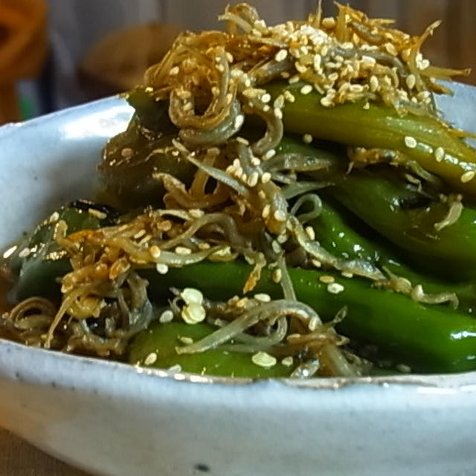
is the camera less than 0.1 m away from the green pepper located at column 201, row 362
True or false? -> False.
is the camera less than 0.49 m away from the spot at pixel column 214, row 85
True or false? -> True.
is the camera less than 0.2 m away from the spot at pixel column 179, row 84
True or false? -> False.
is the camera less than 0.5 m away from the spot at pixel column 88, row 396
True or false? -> True.
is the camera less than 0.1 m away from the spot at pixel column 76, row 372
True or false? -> False.
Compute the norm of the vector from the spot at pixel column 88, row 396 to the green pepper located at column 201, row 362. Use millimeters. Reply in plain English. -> Straight-line distance, the spot at pixel column 88, row 396 to the green pepper located at column 201, row 362: 34 mm.
